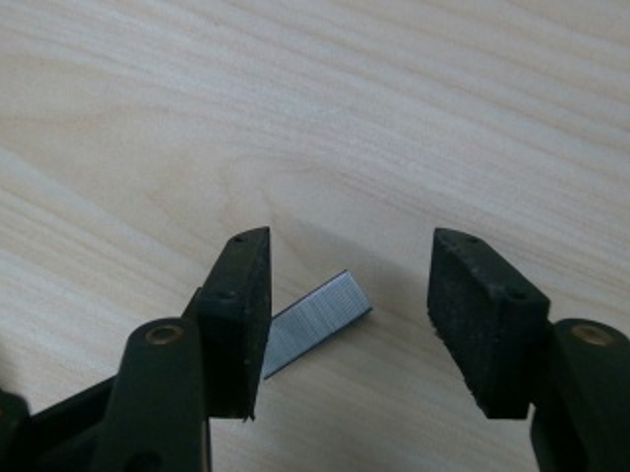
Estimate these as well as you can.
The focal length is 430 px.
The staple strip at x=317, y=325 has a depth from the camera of 0.112m.
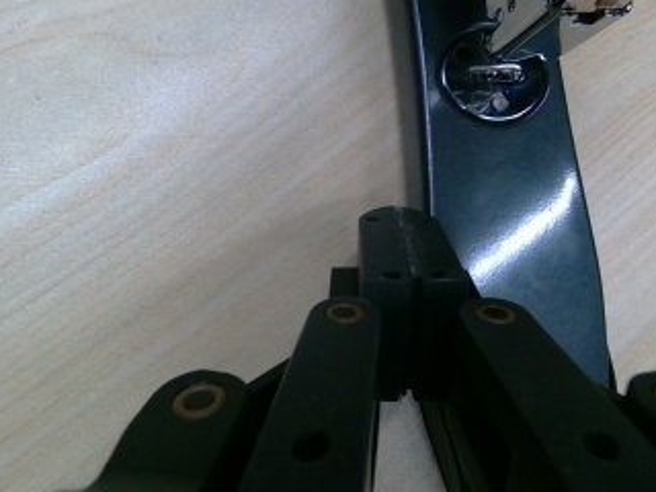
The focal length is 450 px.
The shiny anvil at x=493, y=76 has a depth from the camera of 0.102m.
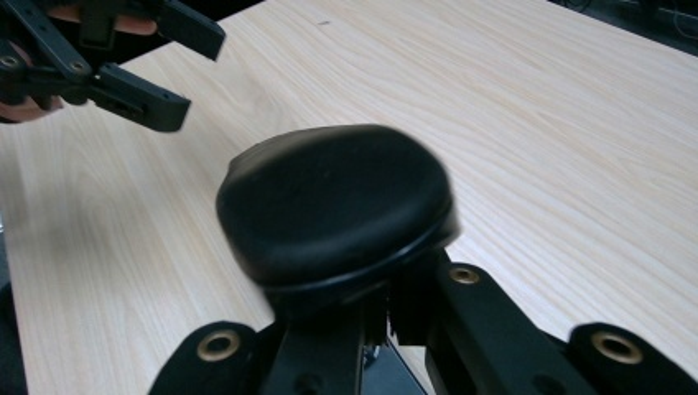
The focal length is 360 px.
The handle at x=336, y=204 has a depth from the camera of 0.073m.
